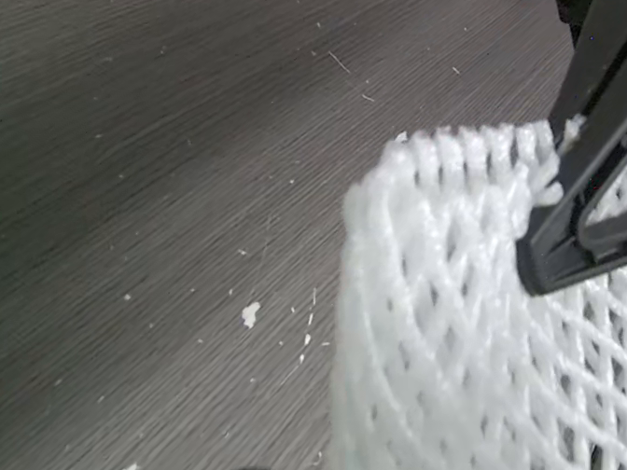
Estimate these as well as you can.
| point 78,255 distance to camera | 29 cm |
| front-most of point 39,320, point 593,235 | point 593,235 |
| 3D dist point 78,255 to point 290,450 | 11 cm |
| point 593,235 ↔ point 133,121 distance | 24 cm |
